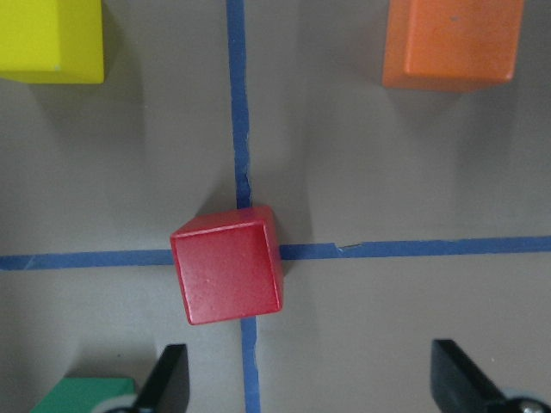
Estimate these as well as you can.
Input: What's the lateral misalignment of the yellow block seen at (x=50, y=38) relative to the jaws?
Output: Around 11.7 centimeters to the left.
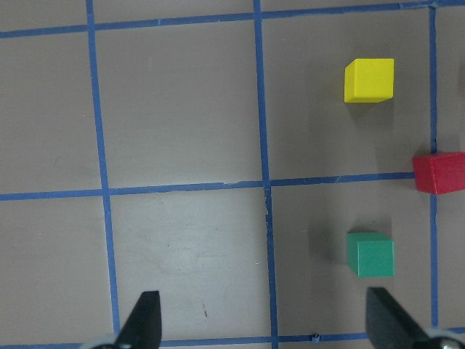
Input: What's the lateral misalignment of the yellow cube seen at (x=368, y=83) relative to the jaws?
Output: Around 15.8 centimeters to the right.
